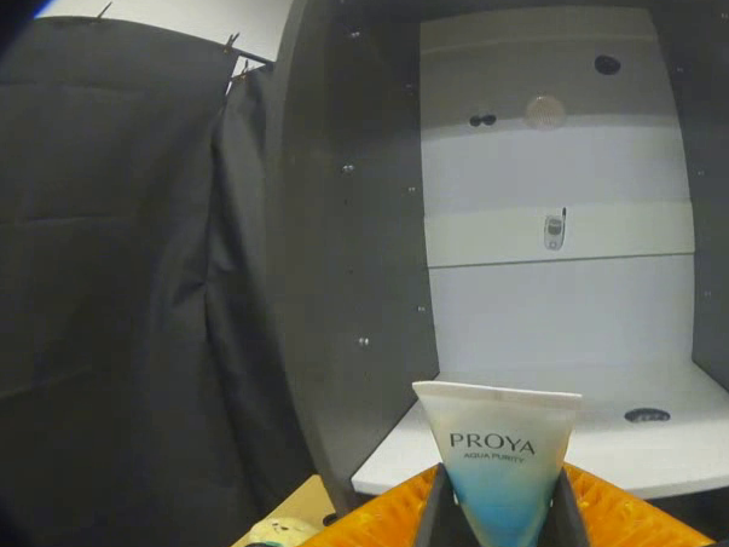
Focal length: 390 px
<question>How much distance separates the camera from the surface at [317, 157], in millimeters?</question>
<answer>roughly 287 mm</answer>
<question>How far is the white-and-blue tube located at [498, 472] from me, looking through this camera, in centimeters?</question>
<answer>roughly 10 cm</answer>
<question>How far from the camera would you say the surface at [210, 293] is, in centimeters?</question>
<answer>roughly 93 cm</answer>
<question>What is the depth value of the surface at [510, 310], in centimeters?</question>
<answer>roughly 46 cm</answer>
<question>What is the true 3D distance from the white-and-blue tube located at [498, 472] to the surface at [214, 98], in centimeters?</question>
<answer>roughly 120 cm</answer>
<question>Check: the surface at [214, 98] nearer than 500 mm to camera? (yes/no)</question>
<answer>no</answer>
